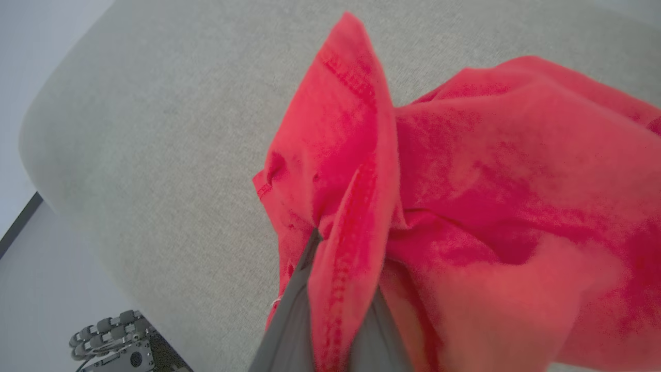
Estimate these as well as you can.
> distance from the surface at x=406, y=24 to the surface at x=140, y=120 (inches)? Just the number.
11.3
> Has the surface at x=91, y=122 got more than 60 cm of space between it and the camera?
Nope.
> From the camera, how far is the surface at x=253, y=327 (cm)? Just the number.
19.4
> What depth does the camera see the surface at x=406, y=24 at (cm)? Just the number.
23.5
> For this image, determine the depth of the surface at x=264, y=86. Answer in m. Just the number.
0.242
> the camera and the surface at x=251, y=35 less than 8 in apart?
Nope.
